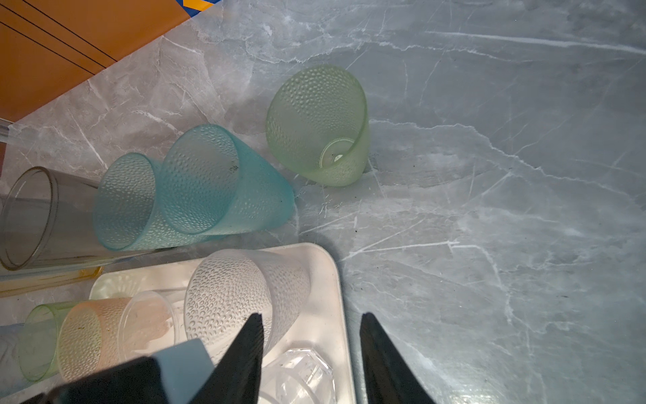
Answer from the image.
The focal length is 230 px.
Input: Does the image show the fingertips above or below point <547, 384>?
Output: above
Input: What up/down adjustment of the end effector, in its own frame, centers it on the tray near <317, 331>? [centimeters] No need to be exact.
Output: down by 13 cm
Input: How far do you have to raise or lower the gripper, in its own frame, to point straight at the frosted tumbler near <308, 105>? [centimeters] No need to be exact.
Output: up by 6 cm
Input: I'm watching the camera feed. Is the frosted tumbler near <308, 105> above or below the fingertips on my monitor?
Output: above
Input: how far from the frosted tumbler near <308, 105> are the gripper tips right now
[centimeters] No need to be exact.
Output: 16 cm
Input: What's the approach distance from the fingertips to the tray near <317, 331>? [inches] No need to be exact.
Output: 3 in
